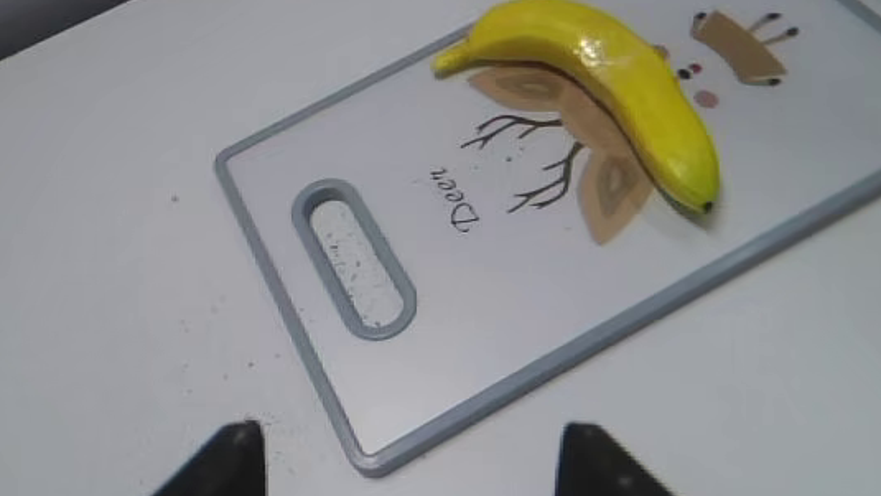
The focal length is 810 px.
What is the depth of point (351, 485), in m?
0.376
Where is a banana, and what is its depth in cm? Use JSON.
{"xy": [560, 33], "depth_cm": 43.7}
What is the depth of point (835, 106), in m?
0.421
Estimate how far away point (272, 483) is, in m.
0.384
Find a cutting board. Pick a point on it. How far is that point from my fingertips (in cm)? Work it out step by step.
Where the fingertips would meet: at (410, 489), depth ≈ 12.0 cm
Cutting board: at (461, 234), depth ≈ 42.5 cm
Ahead = object depth - fingertip depth = 42.5 - 12.0 = 30.5 cm
Right of the fingertips ≈ 3.3 cm
Down from the fingertips ≈ -5.1 cm
Straight-line distance = √(ahead² + right² + down²) = √(30.5² + 3.3² + (-5.1)²) = 31.1 cm
